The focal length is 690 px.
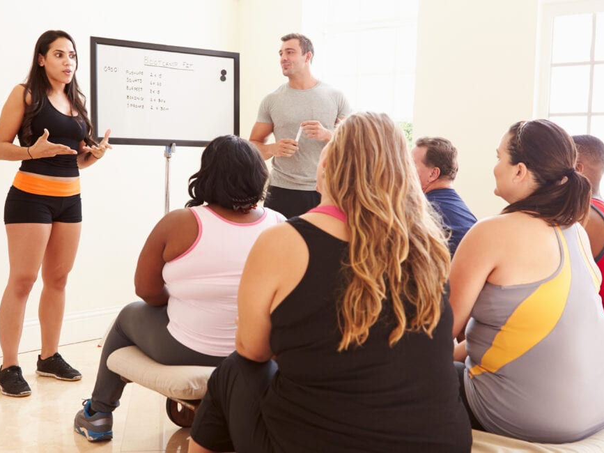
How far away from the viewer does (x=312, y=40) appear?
206 inches

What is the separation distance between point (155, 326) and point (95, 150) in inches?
53.1

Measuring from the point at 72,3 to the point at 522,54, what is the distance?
2735mm

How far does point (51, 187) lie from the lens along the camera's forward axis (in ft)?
10.5

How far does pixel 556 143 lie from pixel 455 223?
956 mm

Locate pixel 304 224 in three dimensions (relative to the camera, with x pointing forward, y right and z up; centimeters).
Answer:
(141, 0, 0)

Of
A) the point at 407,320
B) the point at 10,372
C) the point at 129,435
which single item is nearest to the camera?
the point at 407,320

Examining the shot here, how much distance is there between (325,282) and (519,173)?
73 cm

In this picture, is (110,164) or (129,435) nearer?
(129,435)

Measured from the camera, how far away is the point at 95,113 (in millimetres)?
3603

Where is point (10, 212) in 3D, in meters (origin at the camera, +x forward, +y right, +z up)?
(3.16, -1.31, 0.06)

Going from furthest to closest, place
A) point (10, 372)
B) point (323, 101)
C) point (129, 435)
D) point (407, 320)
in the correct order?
point (323, 101) → point (10, 372) → point (129, 435) → point (407, 320)

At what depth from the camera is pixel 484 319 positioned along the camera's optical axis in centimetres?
172

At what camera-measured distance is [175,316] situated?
87.8 inches

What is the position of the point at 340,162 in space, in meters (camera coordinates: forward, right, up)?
(1.46, 0.08, 0.14)

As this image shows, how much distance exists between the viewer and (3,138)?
3155 millimetres

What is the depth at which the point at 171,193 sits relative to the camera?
16.0 feet

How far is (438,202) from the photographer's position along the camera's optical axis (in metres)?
2.80

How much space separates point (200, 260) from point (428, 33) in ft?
9.94

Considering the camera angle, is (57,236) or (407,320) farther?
(57,236)

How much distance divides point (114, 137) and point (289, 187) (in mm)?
967

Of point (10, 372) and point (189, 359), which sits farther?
point (10, 372)

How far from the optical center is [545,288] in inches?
64.3
